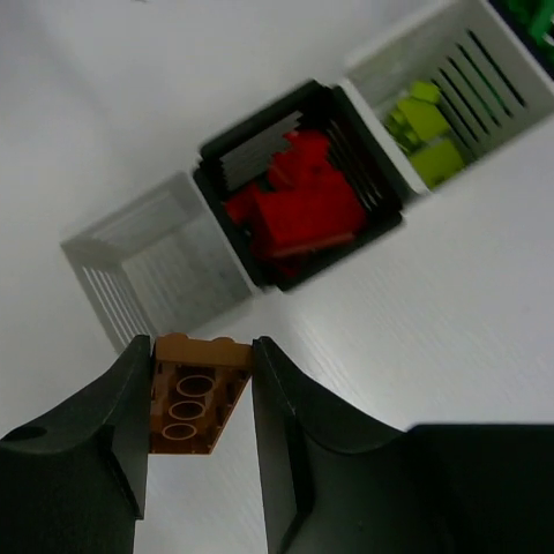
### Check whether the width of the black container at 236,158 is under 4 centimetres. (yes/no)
No.

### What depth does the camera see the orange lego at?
14.6 centimetres.

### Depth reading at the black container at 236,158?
25.5 centimetres.

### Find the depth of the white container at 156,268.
33.2 centimetres.

